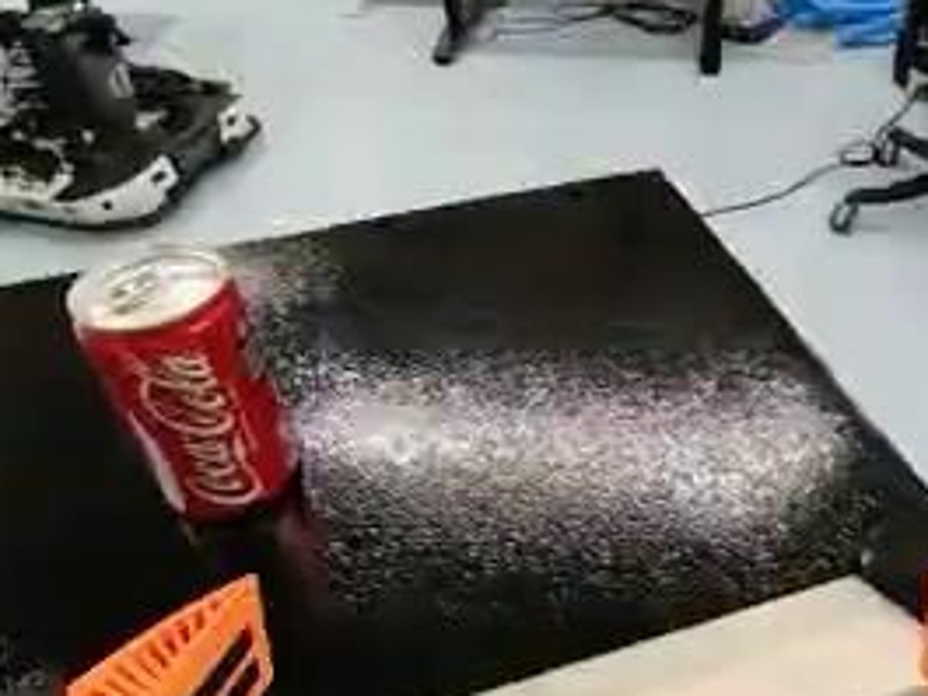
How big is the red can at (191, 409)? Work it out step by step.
Physical span ≈ 10.7 cm
Edges: (139, 261), (229, 515)
Span in pixels = √((229 - 139)² + (515 - 261)²) = 269 px
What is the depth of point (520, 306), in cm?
46.1
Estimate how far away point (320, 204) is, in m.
2.105
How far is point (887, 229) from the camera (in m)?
2.011
